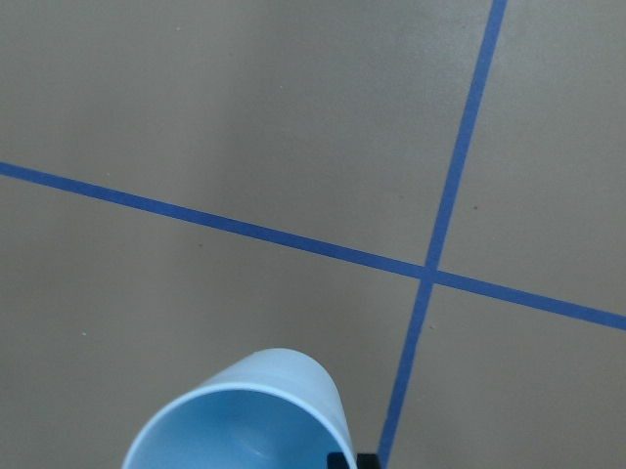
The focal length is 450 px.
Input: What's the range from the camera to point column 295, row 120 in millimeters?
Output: From the lens, point column 295, row 120 is about 345 mm away.
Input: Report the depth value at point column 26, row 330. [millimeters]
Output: The depth of point column 26, row 330 is 370 mm.
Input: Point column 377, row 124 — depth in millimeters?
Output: The camera's distance to point column 377, row 124 comes out to 339 mm.
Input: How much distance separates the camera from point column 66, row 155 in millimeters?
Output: In this image, the depth of point column 66, row 155 is roughly 363 mm.
